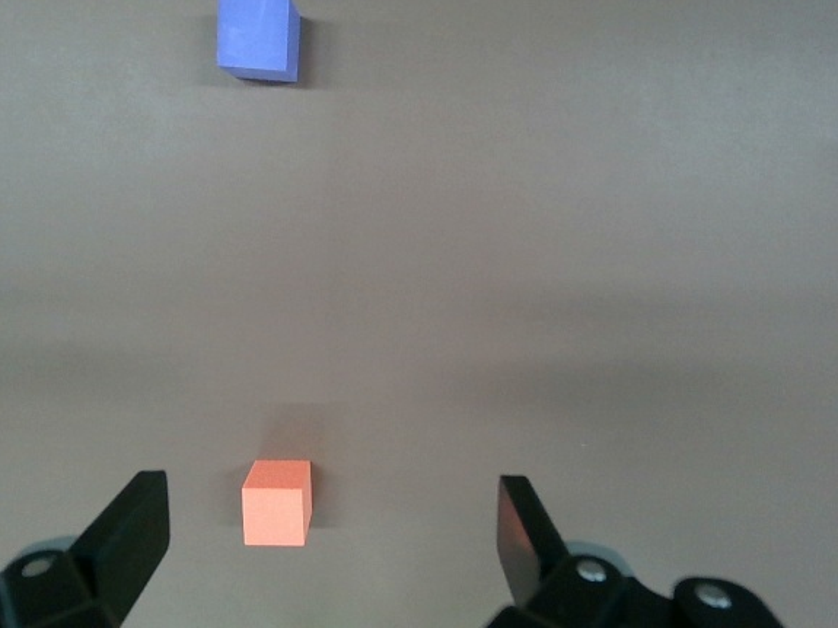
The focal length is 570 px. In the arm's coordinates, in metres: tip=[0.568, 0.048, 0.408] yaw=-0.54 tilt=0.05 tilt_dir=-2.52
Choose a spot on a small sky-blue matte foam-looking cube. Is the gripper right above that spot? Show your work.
Small sky-blue matte foam-looking cube: at (257, 24)
Spot straight below the gripper: (368, 273)
Offset right in the image ≈ -0.089 m
Offset up in the image ≈ 0.222 m
Image right, in the arm's axes = (cos(yaw), sin(yaw)) = (cos(-0.54), sin(-0.54)) = (0.858, -0.514)
Image up, in the arm's axes = (-sin(yaw), cos(yaw)) = (0.514, 0.858)
Move = offset right · image right + offset up · image up = -0.089 · (0.858, -0.514) + 0.222 · (0.514, 0.858) = (0.038, 0.236) m
Target = tip + move = (0.568, 0.048) + (0.038, 0.236) = (0.606, 0.284) m
Distance to move = √(0.038² + 0.236²) = 0.239 m
Lined up (within 0.02 m)? 0.239 ≥ 0.02, so no
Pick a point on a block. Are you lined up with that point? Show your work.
Block: at (276, 490)
Spot straight below the gripper: (368, 273)
Offset right in the image ≈ -0.094 m
Offset up in the image ≈ -0.208 m
Image right, in the arm's axes = (cos(yaw), sin(yaw)) = (cos(-0.54), sin(-0.54)) = (0.858, -0.514)
Image up, in the arm's axes = (-sin(yaw), cos(yaw)) = (0.514, 0.858)
Move = offset right · image right + offset up · image up = -0.094 · (0.858, -0.514) + (-0.208) · (0.514, 0.858) = (-0.188, -0.130) m
Target = tip + move = (0.568, 0.048) + (-0.188, -0.130) = (0.380, -0.082) m
Distance to move = √((-0.188)² + (-0.130)²) = 0.229 m
Lined up (within 0.02 m)? 0.229 ≥ 0.02, so no
